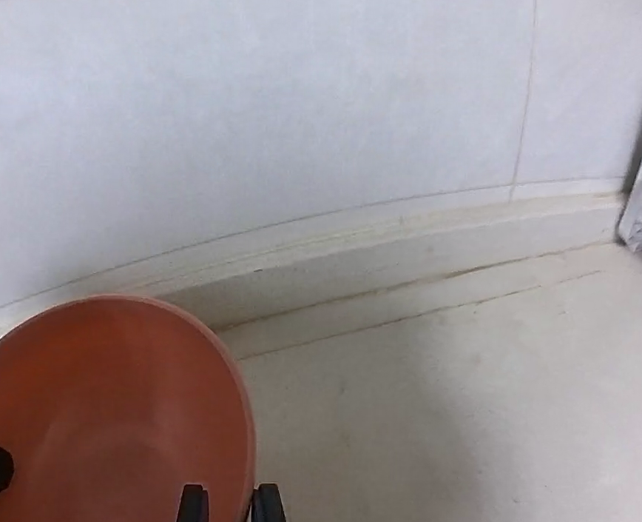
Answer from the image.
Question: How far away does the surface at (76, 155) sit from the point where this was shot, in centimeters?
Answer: The depth is 21.1 centimeters.

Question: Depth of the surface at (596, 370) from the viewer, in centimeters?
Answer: Around 27.3 centimeters.

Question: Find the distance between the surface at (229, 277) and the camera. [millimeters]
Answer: Around 278 millimeters.

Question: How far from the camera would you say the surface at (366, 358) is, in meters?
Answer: The depth is 0.282 meters.

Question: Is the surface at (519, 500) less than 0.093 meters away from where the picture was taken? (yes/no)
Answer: No

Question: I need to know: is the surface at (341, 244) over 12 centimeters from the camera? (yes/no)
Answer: Yes

